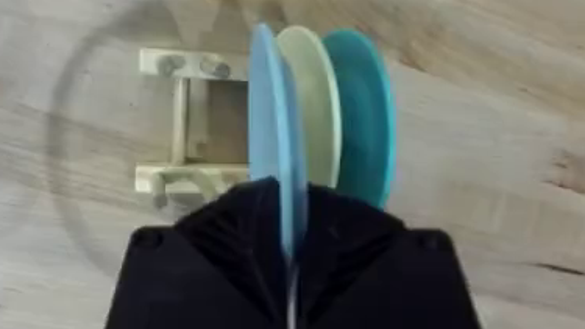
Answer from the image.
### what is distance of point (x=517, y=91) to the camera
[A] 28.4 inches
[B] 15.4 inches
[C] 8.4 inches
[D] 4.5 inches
[B] 15.4 inches

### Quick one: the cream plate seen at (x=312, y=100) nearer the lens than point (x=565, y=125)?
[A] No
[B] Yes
[B] Yes

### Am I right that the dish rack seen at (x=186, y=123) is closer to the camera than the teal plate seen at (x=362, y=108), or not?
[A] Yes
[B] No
[B] No

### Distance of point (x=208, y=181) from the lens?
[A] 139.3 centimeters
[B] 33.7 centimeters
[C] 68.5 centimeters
[B] 33.7 centimeters

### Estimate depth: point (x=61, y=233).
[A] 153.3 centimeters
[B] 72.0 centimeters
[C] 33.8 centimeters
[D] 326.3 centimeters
[C] 33.8 centimeters

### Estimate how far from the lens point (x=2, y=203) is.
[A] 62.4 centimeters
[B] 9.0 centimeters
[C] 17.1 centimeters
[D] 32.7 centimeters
[D] 32.7 centimeters

